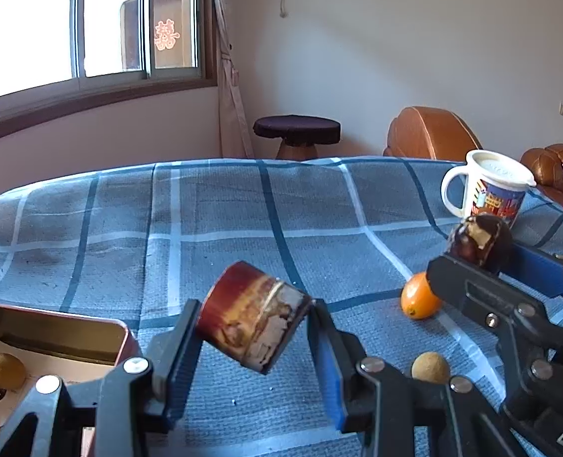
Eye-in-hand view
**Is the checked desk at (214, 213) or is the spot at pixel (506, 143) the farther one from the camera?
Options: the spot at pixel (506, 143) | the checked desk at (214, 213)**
the spot at pixel (506, 143)

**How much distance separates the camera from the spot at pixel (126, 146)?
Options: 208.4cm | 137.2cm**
137.2cm

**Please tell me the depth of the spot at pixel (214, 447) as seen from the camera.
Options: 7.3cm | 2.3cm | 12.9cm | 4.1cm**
12.9cm

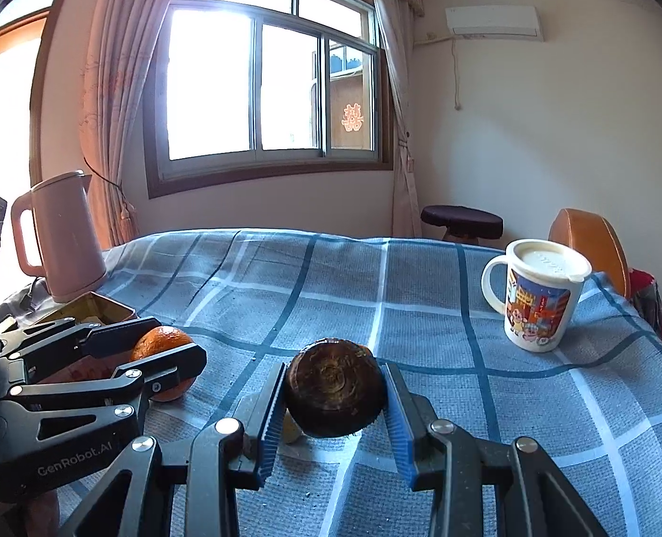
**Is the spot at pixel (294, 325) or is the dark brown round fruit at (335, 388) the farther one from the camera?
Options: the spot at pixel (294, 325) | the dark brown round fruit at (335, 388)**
the spot at pixel (294, 325)

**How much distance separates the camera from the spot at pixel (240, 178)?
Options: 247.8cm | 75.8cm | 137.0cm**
137.0cm

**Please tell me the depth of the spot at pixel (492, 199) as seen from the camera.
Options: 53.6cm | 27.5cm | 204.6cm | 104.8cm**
204.6cm

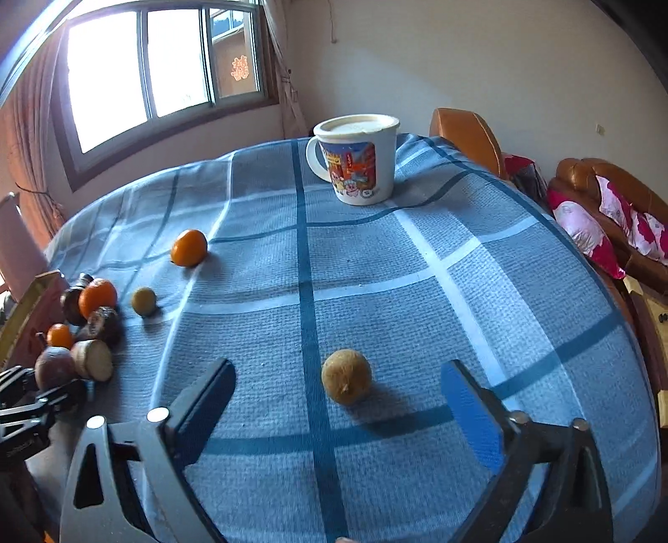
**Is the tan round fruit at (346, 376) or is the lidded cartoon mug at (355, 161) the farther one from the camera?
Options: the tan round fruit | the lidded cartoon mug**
the lidded cartoon mug

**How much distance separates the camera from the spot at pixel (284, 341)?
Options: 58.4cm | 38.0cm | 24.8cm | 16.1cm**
16.1cm

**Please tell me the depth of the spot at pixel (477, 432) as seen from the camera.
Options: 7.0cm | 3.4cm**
7.0cm

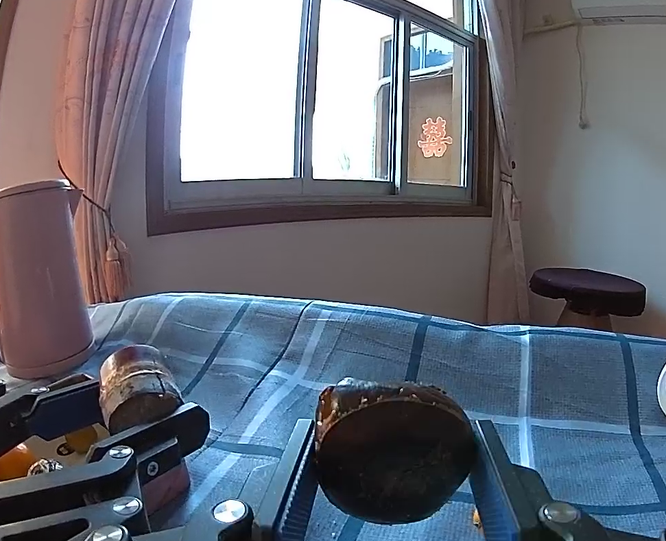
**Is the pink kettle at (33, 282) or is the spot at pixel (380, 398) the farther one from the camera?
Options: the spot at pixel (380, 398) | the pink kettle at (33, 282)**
the pink kettle at (33, 282)

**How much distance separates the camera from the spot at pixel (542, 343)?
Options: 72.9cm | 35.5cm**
35.5cm

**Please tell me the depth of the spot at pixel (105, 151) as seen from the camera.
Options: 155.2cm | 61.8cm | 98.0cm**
98.0cm

